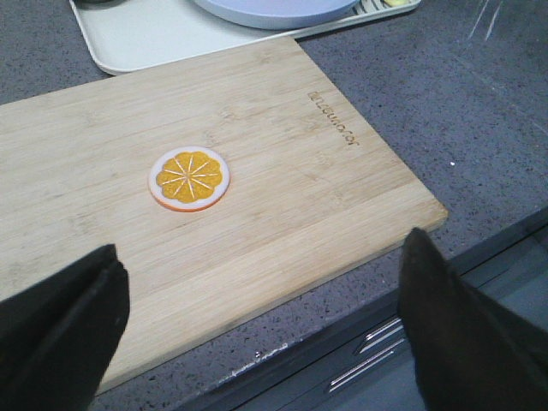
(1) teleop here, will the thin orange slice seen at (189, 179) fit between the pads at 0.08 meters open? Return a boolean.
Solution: True
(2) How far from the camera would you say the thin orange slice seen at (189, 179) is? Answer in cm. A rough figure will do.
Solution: 30 centimeters.
